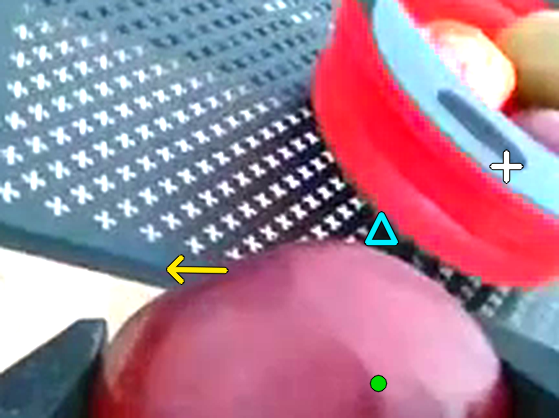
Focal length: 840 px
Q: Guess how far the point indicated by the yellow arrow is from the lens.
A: Measured from the camera, the point indicated by the yellow arrow is 26.4 cm away.
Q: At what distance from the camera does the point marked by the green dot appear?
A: The distance between the lens and the point marked by the green dot is 7.7 cm.
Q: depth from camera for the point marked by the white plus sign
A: The point marked by the white plus sign is at a depth of 25.5 cm.
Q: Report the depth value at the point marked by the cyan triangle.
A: Relative to the camera, the point marked by the cyan triangle sits at a depth of 34.1 cm.
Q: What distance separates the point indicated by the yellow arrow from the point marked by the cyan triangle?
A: Straight-line distance, the point indicated by the yellow arrow to the point marked by the cyan triangle: 10.9 cm.
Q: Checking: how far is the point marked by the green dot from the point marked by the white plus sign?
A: The distance from the point marked by the green dot to the point marked by the white plus sign is 18.9 cm.
